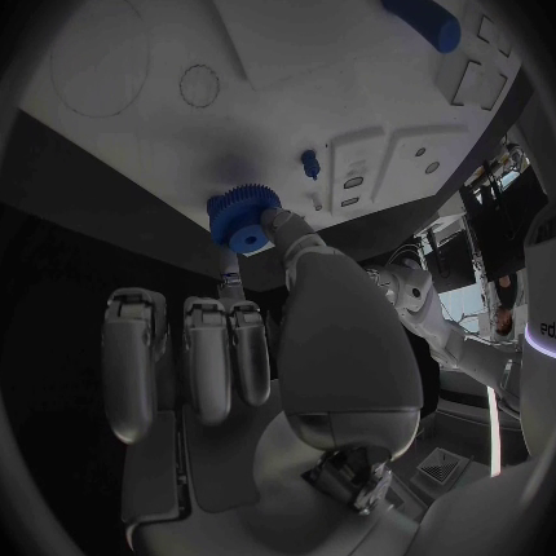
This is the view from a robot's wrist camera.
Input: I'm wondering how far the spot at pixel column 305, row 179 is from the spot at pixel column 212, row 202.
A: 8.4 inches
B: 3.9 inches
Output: B
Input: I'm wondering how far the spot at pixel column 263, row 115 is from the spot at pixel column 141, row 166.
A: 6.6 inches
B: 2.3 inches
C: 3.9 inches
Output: C
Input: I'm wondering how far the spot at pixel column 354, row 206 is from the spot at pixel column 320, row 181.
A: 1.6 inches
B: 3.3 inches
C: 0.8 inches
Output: B
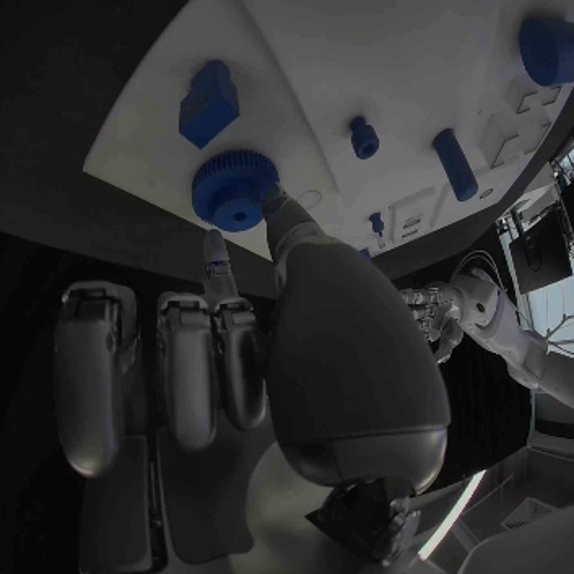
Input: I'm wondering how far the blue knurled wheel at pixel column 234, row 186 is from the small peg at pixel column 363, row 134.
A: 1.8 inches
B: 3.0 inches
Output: B
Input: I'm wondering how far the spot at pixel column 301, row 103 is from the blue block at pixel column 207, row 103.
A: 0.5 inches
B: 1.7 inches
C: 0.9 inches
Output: B
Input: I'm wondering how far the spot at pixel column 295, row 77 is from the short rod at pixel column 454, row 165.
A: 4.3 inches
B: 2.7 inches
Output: A
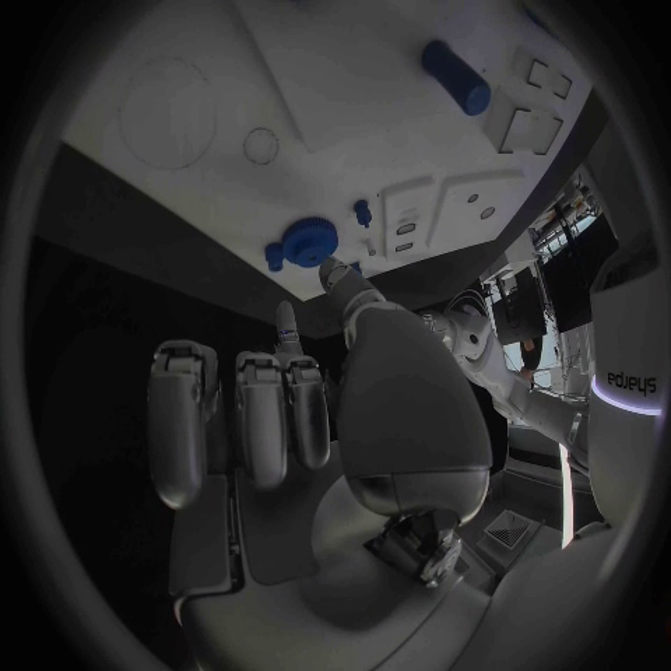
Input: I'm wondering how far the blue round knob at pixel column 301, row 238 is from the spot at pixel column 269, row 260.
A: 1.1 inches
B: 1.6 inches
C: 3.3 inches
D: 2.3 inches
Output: B
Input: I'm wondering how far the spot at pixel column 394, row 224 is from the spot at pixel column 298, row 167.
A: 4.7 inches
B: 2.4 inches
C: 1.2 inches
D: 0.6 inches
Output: A
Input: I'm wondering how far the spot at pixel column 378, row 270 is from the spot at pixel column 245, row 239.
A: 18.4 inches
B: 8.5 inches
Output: B
